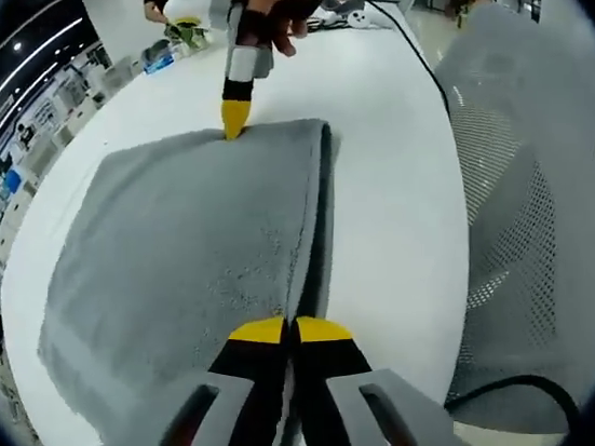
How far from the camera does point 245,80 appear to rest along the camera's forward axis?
162 millimetres

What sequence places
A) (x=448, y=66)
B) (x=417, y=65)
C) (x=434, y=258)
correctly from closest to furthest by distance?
(x=434, y=258) → (x=448, y=66) → (x=417, y=65)

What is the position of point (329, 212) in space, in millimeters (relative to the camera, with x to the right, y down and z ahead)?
(22, -7, 158)

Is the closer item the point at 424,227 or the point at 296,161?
the point at 424,227

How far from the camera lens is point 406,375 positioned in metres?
0.10

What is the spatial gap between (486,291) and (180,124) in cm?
38.1

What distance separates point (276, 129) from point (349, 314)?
16.5 centimetres

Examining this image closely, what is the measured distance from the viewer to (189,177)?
0.633 ft

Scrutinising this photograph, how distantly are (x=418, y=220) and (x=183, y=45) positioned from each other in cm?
88.7

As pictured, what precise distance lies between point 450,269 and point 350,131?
0.15 metres

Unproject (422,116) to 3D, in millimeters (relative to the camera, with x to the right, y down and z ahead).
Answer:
(135, -114, 200)

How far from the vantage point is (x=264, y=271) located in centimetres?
13.4

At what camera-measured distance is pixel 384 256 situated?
135 mm

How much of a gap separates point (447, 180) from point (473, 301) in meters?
0.10

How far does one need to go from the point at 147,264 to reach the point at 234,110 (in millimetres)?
151

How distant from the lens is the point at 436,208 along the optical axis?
14.4cm

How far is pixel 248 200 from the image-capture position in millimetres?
164

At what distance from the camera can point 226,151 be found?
19.6cm

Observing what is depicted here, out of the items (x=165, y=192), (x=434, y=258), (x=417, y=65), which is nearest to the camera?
(x=434, y=258)

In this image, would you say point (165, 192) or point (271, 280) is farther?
point (165, 192)

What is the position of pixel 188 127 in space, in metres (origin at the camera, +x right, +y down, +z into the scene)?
(-0.148, -0.127, 0.265)

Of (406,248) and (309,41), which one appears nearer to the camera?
(406,248)

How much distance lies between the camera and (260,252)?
141 millimetres
